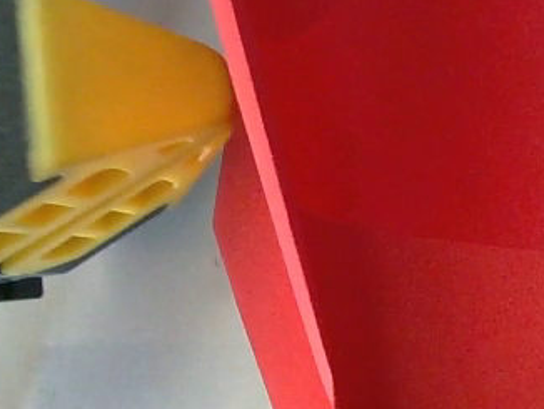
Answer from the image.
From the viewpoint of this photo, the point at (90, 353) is 0.236 meters away.
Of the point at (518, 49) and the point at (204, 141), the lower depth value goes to the point at (518, 49).
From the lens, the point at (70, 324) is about 0.258 meters away.
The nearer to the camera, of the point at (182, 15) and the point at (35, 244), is the point at (35, 244).
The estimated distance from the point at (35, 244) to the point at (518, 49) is 0.102 meters.
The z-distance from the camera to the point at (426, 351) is 0.097 meters.
